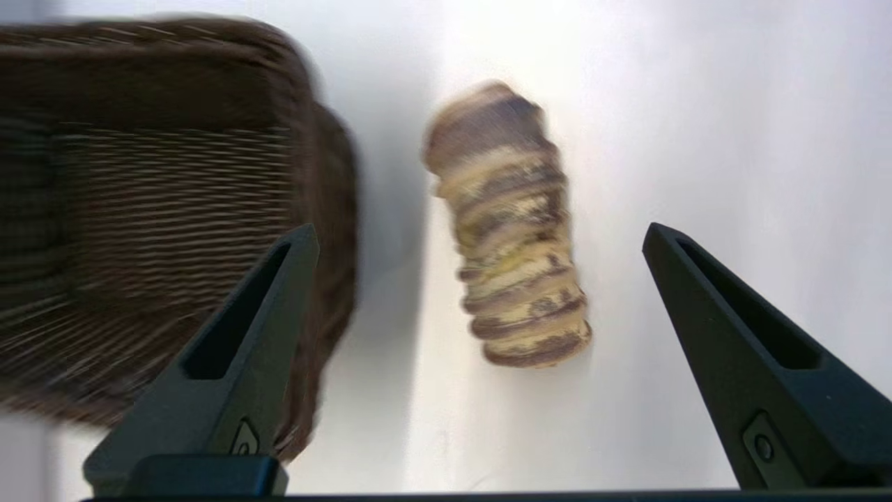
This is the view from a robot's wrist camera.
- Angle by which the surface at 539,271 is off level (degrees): 28°
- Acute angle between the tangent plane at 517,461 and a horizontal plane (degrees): 0°
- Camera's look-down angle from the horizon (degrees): 73°
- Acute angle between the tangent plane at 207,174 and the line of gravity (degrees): 89°
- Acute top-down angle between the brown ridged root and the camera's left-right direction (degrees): 75°
